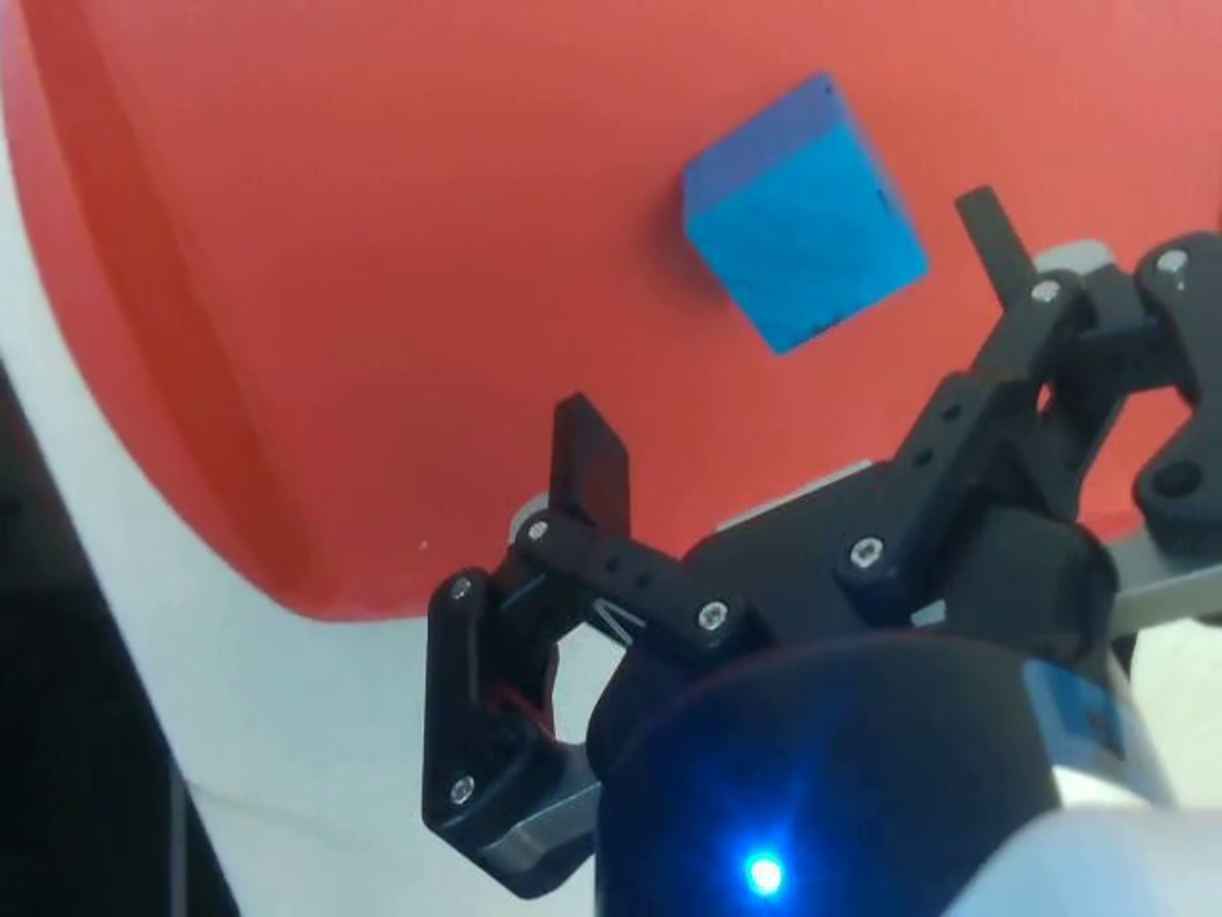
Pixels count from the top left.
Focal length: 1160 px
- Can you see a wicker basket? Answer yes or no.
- No.
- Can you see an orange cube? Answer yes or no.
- No.
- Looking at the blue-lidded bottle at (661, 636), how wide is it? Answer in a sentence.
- I can't see the blue-lidded bottle here.
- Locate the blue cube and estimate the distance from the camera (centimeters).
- (802, 213), 30.4 centimetres
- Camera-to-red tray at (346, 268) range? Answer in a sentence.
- The camera depth at the red tray at (346, 268) is 37.4 centimetres.
